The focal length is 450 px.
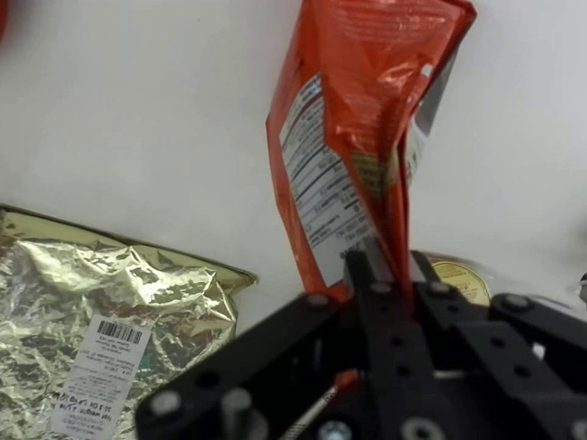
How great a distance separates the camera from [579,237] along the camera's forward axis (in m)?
0.35

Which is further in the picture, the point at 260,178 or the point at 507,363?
the point at 260,178

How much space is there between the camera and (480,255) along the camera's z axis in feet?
1.31

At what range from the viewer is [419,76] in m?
0.15

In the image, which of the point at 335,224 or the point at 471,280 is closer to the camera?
the point at 335,224

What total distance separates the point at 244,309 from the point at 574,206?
36.7 centimetres

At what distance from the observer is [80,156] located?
1.143 ft

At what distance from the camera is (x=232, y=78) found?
0.25m

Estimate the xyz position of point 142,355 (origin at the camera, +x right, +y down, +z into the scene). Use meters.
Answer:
(-0.153, 0.137, 0.453)

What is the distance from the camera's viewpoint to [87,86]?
0.909 feet

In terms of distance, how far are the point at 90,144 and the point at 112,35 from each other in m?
0.12

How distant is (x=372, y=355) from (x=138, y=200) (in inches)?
13.65

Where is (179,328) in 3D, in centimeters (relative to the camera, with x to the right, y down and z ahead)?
(-12.0, 11.4, 47.1)

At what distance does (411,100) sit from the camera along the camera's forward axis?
5.76 inches

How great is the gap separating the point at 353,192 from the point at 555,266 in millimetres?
330

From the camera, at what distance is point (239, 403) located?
0.09m

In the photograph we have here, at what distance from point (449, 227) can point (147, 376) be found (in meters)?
0.32

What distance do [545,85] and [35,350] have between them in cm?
45.9

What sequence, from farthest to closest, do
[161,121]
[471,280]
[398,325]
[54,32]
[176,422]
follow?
[471,280] > [161,121] > [54,32] > [398,325] > [176,422]

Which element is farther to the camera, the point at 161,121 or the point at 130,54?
the point at 161,121

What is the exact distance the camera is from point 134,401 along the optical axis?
17.35 inches

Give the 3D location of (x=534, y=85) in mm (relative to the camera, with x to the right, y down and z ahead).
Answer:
(124, -70, 230)

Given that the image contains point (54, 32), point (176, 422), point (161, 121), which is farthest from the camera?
point (161, 121)
